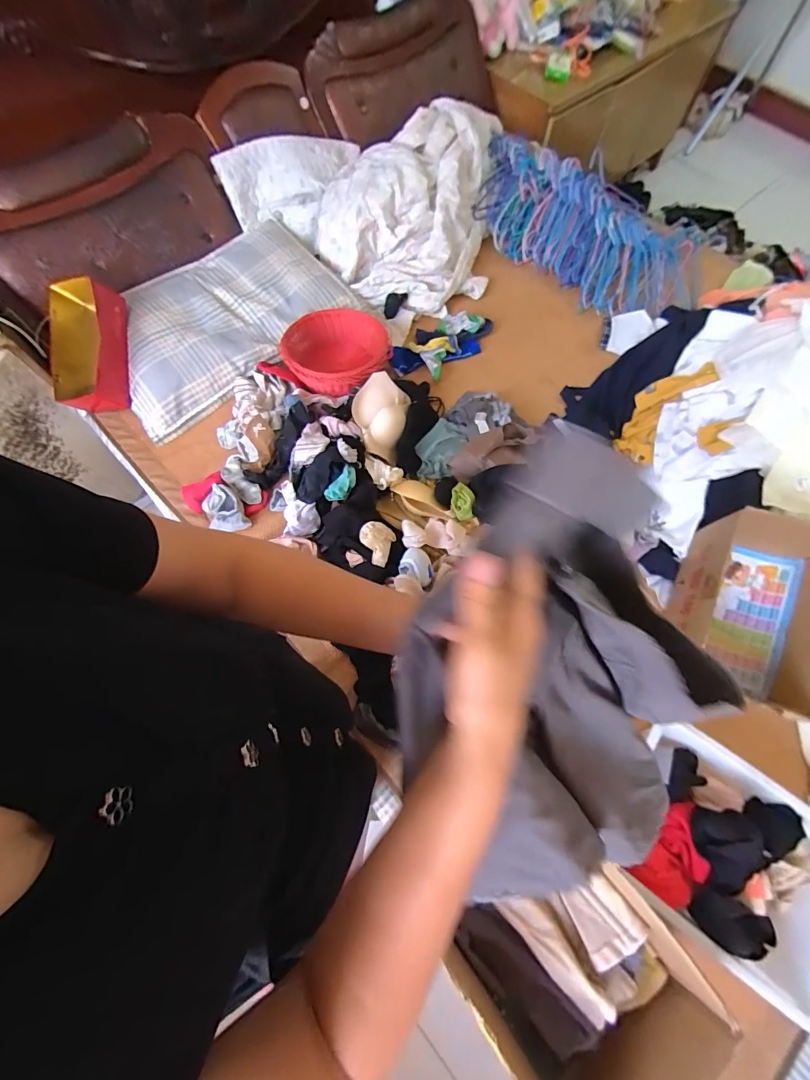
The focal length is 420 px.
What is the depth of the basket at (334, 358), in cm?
114.3
